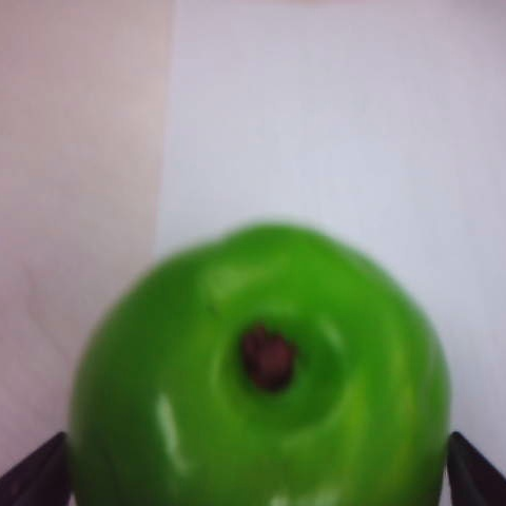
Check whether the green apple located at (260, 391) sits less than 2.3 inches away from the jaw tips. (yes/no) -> yes
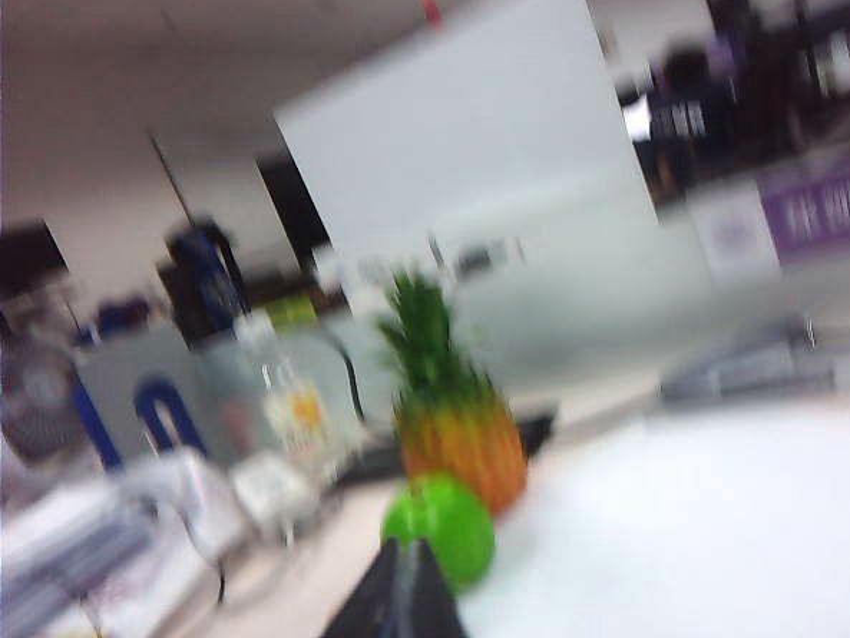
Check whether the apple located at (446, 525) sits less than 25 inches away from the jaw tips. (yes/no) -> yes
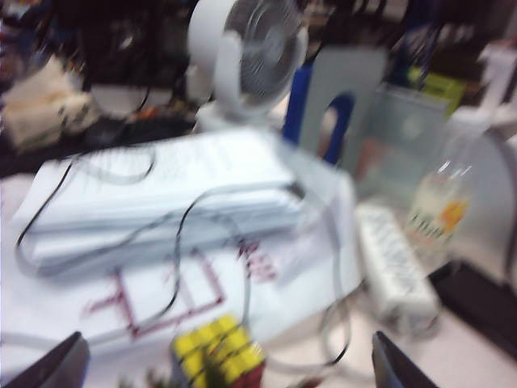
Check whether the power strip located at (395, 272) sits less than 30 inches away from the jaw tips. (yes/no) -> yes
